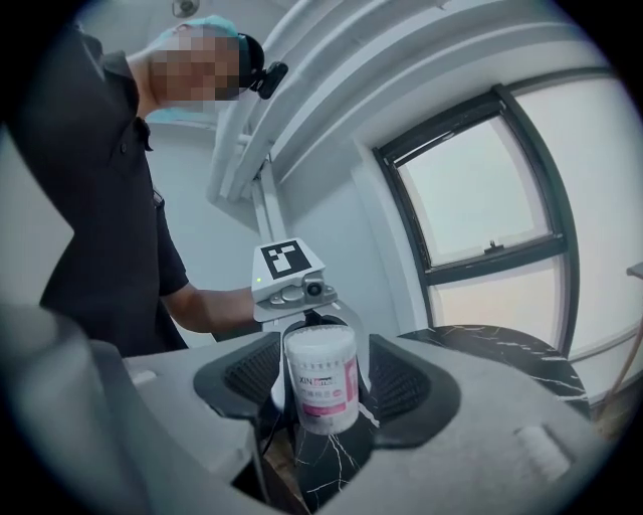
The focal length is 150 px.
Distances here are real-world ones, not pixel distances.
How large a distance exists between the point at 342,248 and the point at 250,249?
87.2cm

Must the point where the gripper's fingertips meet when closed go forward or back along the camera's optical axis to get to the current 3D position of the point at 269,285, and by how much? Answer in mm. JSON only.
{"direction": "forward", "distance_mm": 49}

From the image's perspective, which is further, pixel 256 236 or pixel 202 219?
pixel 256 236

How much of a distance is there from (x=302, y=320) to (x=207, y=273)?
121.2 cm

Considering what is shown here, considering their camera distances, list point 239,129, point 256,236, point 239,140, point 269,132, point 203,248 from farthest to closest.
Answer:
point 256,236 → point 203,248 → point 239,140 → point 269,132 → point 239,129

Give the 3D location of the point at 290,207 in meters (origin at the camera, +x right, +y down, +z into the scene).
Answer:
(-0.263, -0.416, 1.166)

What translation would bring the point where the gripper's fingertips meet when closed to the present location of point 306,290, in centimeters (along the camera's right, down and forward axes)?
(-1.2, -1.8, 6.1)

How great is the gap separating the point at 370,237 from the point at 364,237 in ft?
0.114

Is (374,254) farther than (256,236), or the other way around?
(256,236)

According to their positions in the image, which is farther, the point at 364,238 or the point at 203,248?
the point at 203,248

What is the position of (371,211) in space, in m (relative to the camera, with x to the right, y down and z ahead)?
(0.234, -0.235, 0.706)

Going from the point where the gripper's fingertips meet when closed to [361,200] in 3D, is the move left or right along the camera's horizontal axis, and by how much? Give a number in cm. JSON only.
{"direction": "right", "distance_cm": 20.2}

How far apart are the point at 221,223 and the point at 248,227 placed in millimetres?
249

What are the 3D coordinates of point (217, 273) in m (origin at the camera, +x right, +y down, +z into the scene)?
(-0.836, 0.107, 1.050)

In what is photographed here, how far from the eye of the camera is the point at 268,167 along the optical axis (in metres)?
1.006

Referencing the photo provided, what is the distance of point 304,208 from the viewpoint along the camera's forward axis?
3.445ft

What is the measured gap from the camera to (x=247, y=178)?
1023 mm

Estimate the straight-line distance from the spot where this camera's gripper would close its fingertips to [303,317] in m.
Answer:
0.055

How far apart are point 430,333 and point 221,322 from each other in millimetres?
782

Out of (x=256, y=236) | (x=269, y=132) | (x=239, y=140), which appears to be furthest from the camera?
(x=256, y=236)

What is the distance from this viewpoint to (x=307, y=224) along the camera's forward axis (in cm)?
105.3

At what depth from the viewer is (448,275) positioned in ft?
2.400

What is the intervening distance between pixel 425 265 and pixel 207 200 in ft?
5.773

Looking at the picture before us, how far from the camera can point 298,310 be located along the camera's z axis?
164 mm

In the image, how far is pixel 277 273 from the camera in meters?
0.168

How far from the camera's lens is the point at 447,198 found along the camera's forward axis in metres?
0.707

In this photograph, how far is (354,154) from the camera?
2.319 feet
